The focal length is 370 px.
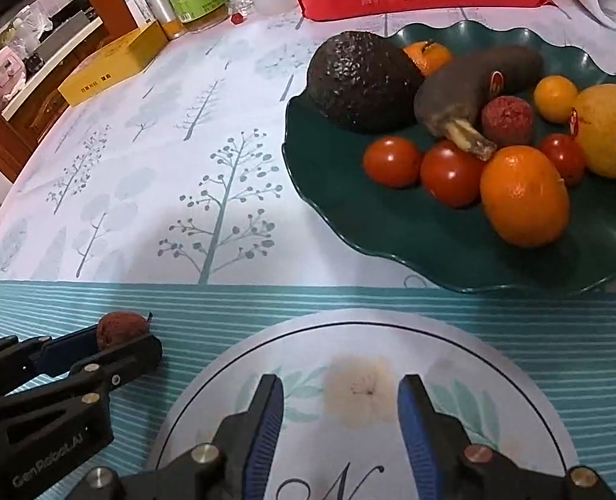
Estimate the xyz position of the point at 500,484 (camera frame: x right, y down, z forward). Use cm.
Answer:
(4.0, 4.9, 5.7)

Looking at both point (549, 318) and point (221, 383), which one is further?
point (221, 383)

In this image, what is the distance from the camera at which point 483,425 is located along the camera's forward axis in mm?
118

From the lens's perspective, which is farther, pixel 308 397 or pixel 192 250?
pixel 192 250

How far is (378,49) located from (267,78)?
5.93 inches

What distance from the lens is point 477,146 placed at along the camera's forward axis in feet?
0.453

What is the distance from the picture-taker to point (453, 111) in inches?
5.95

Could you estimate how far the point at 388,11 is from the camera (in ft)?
1.079

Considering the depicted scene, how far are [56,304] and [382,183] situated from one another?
0.820 ft

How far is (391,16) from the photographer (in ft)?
1.059

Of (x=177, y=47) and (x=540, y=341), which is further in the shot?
(x=177, y=47)

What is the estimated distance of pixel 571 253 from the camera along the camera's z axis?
0.131 meters

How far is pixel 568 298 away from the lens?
5.21 inches

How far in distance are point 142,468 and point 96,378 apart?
6.4 cm

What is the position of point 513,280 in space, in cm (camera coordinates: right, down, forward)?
(7.8, 1.0, 12.3)

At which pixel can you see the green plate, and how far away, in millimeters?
(606,243), 126 millimeters

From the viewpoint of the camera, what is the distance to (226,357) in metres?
0.167

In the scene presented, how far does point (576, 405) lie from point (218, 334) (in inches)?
6.68

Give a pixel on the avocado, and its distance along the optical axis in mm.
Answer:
(359, 81), 180 mm
